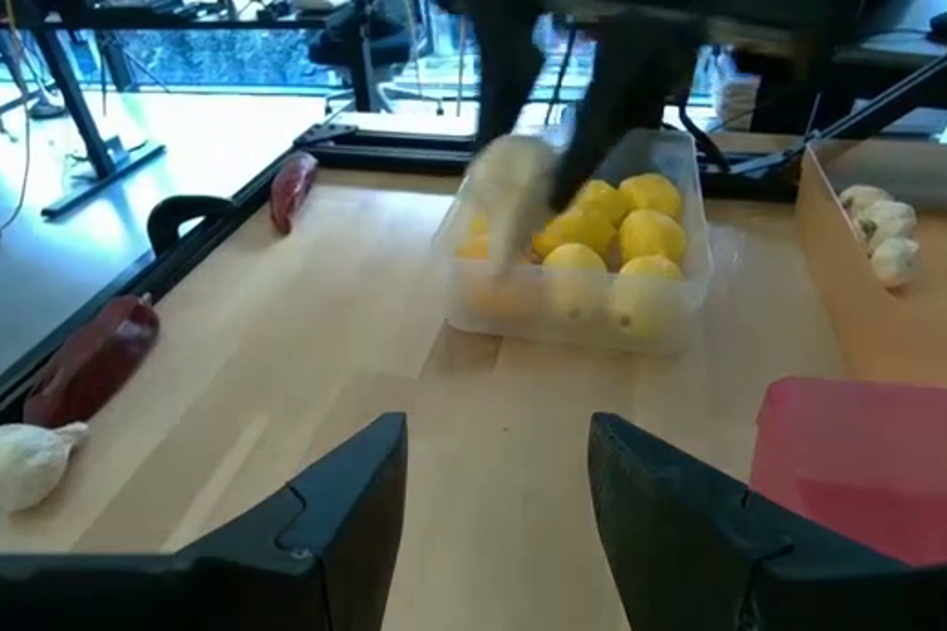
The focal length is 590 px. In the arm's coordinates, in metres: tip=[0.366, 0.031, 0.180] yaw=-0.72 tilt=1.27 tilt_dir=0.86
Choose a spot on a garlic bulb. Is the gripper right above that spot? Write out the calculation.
Garlic bulb: pixel (15, 463)
Where the gripper would land: below the image
Gap right in the image ≈ -0.251 m
Gap up in the image ≈ 0.133 m
Image right, in the arm's axes = (cos(yaw), sin(yaw)) = (cos(-0.72), sin(-0.72)) = (0.752, -0.659)
Image up, in the arm's axes = (-sin(yaw), cos(yaw)) = (0.659, 0.752)
Move = gap right * image right + gap up * image up = -0.251 * (0.752, -0.659) + 0.133 * (0.659, 0.752) = (-0.101, 0.265) m
New position = tip + move = (0.366, 0.031) + (-0.101, 0.265) = (0.265, 0.296) m
Length of the move = sqrt((-0.101)^2 + 0.265^2) = 0.284 m
Lined up (within 0.02 m)? 0.284 >= 0.02, so no
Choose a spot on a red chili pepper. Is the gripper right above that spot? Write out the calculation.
Red chili pepper: pixel (97, 359)
Where the gripper would land: below the image
Gap right in the image ≈ -0.254 m
Gap up in the image ≈ 0.229 m
Image right, in the arm's axes = (cos(yaw), sin(yaw)) = (cos(-0.72), sin(-0.72)) = (0.752, -0.659)
Image up, in the arm's axes = (-sin(yaw), cos(yaw)) = (0.659, 0.752)
Move = gap right * image right + gap up * image up = -0.254 * (0.752, -0.659) + 0.229 * (0.659, 0.752) = (-0.040, 0.340) m
New position = tip + move = (0.366, 0.031) + (-0.040, 0.340) = (0.326, 0.371) m
Length of the move = sqrt((-0.040)^2 + 0.340^2) = 0.342 m
Lined up (within 0.02 m)? 0.342 >= 0.02, so no
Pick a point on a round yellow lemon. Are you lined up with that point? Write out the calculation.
Round yellow lemon: pixel (653, 236)
Where the gripper would land: below the image
Gap right in the image ≈ 0.138 m
Gap up in the image ≈ 0.328 m
Image right, in the arm's axes = (cos(yaw), sin(yaw)) = (cos(-0.72), sin(-0.72)) = (0.752, -0.659)
Image up, in the arm's axes = (-sin(yaw), cos(yaw)) = (0.659, 0.752)
Move = gap right * image right + gap up * image up = 0.138 * (0.752, -0.659) + 0.328 * (0.659, 0.752) = (0.320, 0.156) m
New position = tip + move = (0.366, 0.031) + (0.320, 0.156) = (0.686, 0.187) m
Length of the move = sqrt(0.320^2 + 0.156^2) = 0.356 m
Lined up (within 0.02 m)? 0.356 >= 0.02, so no
